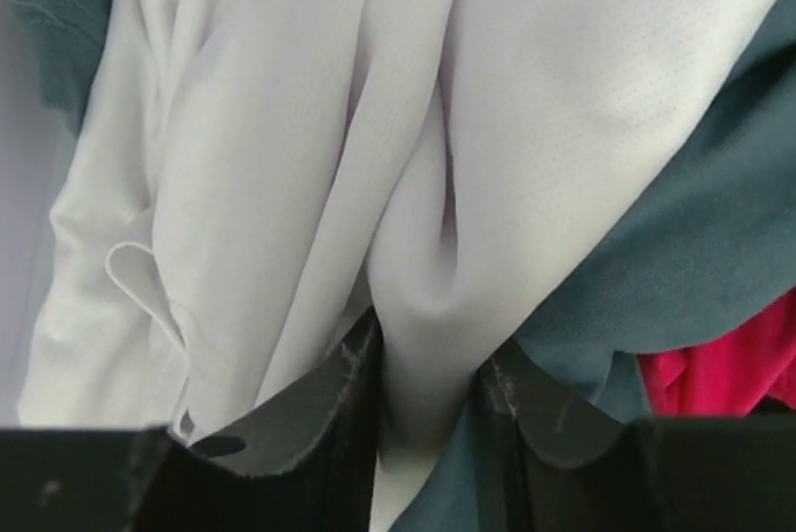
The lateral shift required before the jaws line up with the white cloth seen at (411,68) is 0.003 metres left.
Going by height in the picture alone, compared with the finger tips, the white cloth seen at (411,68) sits higher.
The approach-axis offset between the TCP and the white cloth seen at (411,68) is 0.025 metres.
